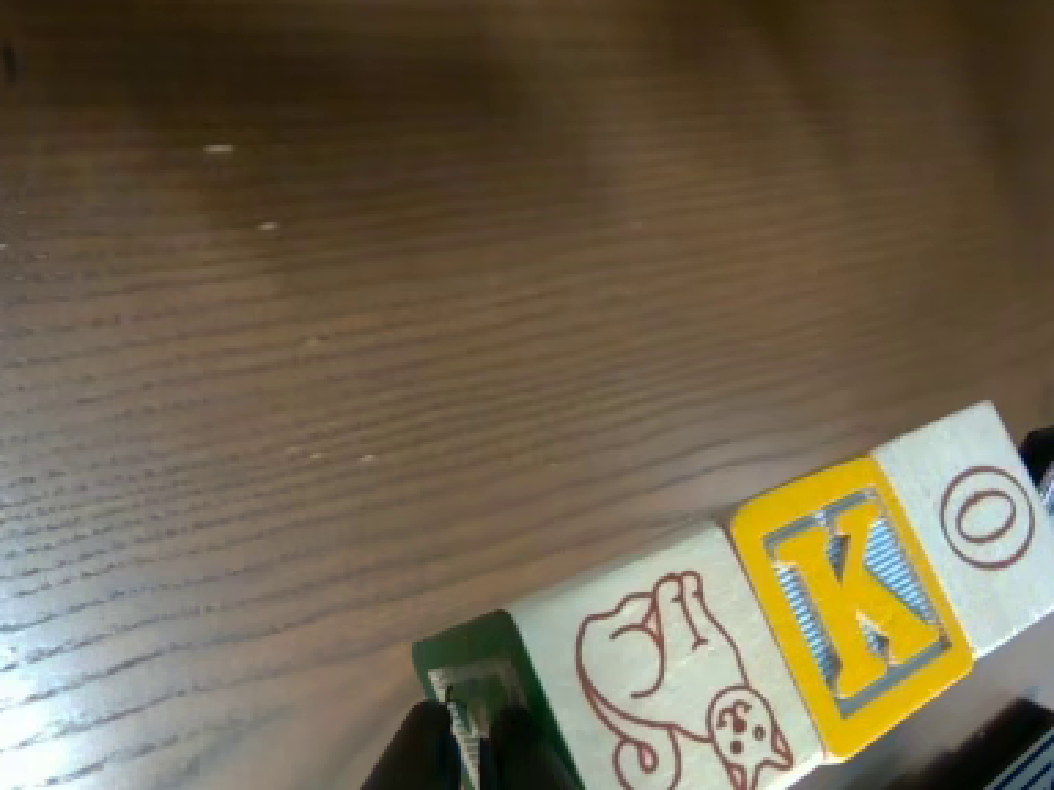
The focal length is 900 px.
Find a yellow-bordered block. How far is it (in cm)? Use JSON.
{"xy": [855, 602], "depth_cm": 10.1}
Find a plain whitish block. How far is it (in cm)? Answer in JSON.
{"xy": [951, 464], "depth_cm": 11.2}
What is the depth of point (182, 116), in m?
0.164
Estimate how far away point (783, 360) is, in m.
0.295
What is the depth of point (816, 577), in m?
0.101
